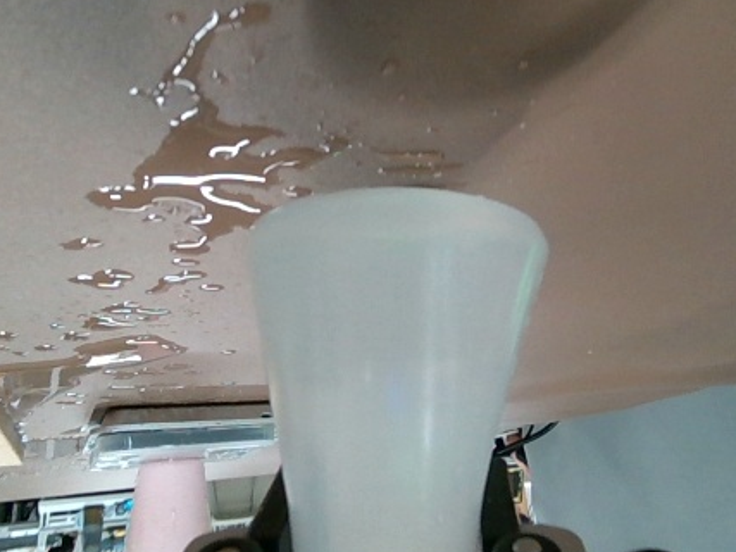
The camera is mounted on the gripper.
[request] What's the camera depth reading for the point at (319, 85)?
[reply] 0.165 m
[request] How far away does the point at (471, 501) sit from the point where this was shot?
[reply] 0.129 m
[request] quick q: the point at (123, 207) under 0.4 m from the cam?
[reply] yes
